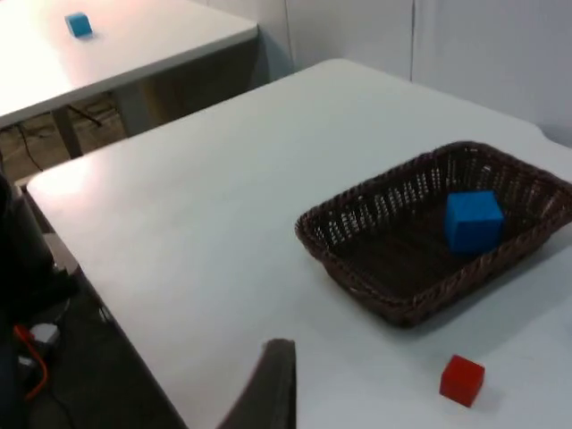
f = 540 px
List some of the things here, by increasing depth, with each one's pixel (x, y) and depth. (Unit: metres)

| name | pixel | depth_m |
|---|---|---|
| red cube | [462, 379] | 0.484 |
| blue cube | [474, 221] | 0.600 |
| brown wicker basket | [382, 239] | 0.675 |
| blue cube | [78, 23] | 1.461 |

